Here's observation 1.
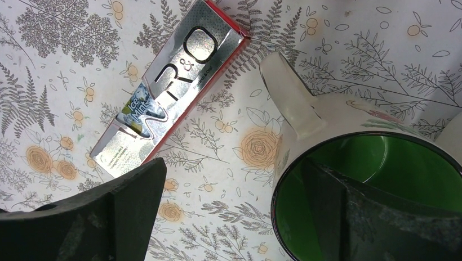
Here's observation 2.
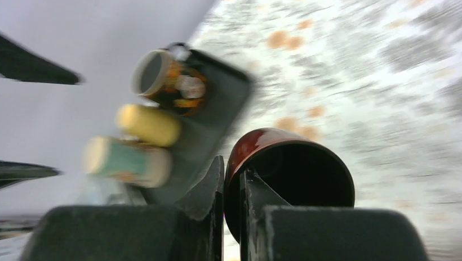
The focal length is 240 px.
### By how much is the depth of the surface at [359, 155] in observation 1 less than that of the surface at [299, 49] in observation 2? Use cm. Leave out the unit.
20.1

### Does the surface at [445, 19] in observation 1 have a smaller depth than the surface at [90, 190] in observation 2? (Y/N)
Y.

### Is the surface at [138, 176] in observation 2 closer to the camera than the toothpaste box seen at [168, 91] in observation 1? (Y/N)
N.

